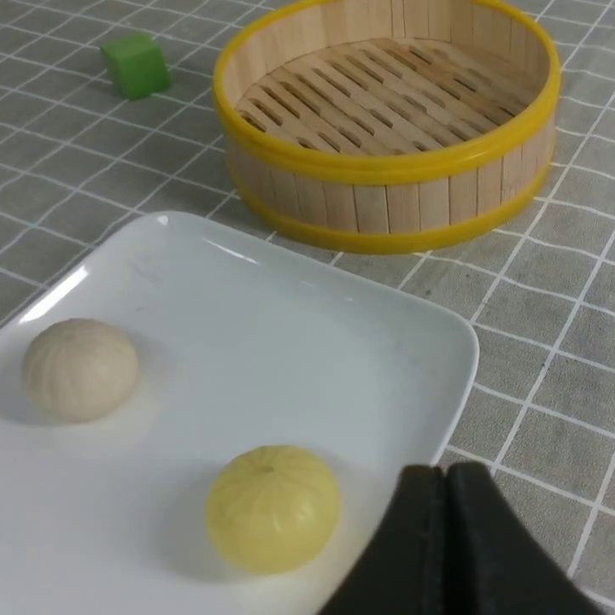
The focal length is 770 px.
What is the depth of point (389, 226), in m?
0.426
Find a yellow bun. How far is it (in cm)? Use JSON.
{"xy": [271, 508], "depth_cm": 30.4}
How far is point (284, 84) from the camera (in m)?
0.499
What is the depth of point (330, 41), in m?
0.523
